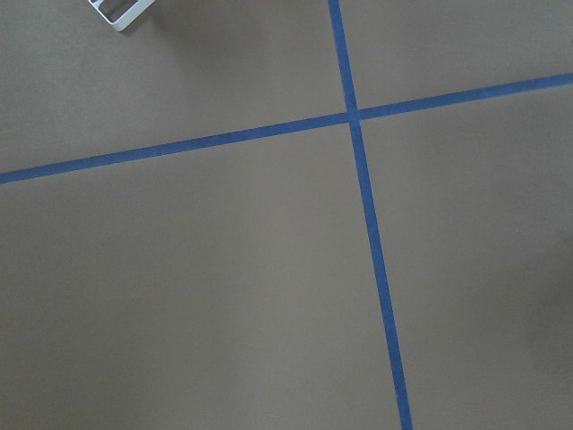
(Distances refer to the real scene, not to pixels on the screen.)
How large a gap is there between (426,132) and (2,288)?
0.429m

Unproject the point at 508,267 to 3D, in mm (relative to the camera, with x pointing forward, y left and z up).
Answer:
(372, -198, -45)

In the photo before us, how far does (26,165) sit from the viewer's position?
40.3 centimetres

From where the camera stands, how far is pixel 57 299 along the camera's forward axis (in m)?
0.397

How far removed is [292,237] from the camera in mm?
385

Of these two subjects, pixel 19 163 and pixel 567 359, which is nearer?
pixel 567 359

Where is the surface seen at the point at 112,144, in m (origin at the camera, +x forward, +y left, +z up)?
(0.399, 0.167, 0.070)

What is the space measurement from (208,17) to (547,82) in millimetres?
319

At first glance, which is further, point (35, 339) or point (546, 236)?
point (35, 339)

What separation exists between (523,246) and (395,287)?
11.9 centimetres

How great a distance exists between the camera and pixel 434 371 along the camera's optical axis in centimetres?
37.4

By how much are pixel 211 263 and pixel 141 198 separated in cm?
9.2

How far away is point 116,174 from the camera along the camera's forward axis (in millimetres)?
397

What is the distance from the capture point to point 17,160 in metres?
0.404

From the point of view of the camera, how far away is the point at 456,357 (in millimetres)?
373

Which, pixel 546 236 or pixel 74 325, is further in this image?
pixel 74 325

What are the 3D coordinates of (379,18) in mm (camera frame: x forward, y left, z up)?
(386, -85, 185)

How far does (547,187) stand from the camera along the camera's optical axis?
0.372m

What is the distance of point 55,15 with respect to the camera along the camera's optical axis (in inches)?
15.98

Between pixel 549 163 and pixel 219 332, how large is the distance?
1.102 ft

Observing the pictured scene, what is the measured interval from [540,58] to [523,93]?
36 millimetres
